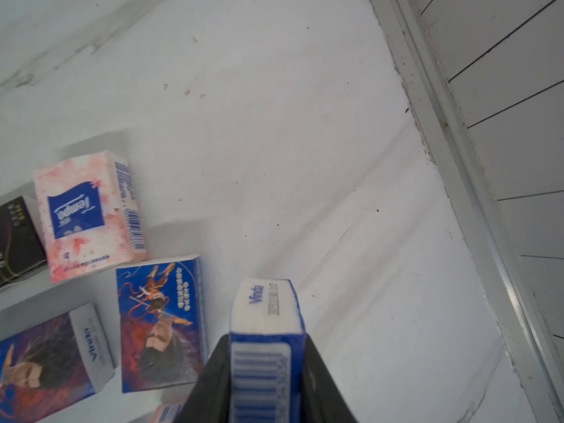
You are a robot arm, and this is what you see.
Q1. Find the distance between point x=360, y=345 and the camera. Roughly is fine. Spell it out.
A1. Nineteen centimetres

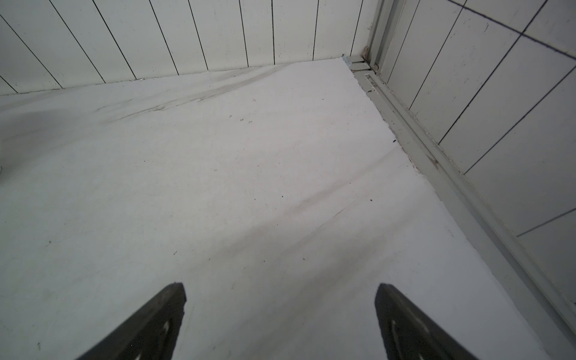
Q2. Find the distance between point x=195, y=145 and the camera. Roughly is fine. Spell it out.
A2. Twenty-five centimetres

